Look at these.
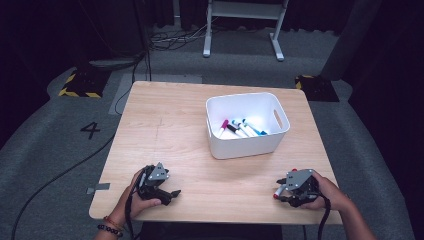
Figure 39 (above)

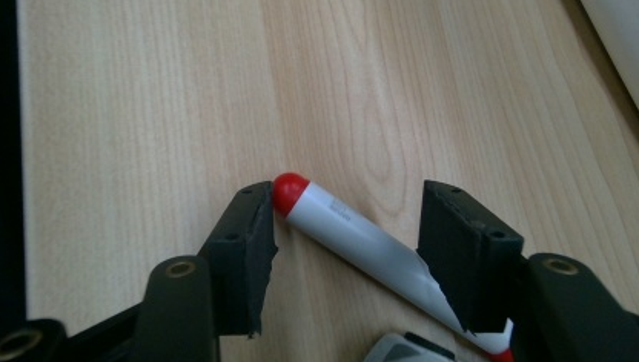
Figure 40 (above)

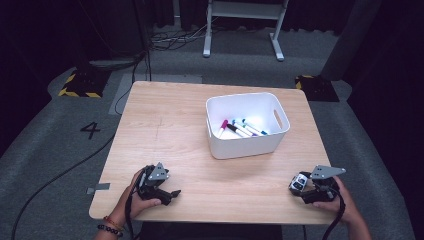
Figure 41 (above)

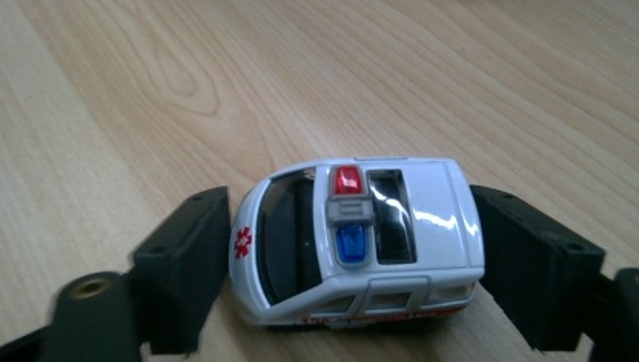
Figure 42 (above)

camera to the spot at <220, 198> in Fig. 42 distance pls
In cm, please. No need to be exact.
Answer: About 8 centimeters
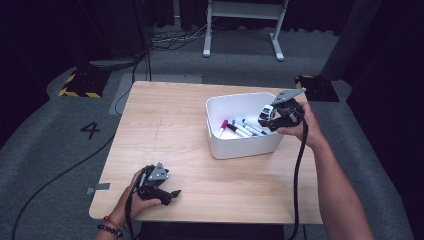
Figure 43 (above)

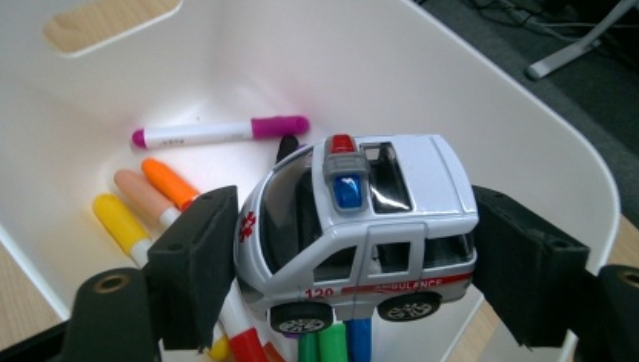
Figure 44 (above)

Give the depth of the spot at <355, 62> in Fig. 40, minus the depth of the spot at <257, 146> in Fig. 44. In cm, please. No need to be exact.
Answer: -14 centimeters
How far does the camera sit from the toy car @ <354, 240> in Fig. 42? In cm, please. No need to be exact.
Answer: About 7 centimeters
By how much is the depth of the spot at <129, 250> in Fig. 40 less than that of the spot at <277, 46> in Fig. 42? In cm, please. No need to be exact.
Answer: 4 centimeters
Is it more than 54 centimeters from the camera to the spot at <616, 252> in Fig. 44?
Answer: No
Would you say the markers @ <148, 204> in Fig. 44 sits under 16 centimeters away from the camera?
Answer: No
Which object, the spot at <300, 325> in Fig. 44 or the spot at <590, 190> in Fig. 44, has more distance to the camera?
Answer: The spot at <590, 190> in Fig. 44
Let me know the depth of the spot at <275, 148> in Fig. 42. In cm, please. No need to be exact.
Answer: About 12 centimeters
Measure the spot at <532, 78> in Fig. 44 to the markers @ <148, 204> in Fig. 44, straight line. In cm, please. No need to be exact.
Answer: About 165 centimeters
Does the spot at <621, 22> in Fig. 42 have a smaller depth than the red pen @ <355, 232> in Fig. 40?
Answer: No
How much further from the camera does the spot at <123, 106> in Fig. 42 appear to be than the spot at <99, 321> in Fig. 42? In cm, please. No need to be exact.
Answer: About 8 centimeters
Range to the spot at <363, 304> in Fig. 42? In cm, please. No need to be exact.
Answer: About 7 centimeters
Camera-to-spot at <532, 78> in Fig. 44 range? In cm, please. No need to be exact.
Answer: About 143 centimeters
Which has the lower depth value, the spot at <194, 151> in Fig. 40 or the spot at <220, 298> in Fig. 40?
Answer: The spot at <220, 298> in Fig. 40
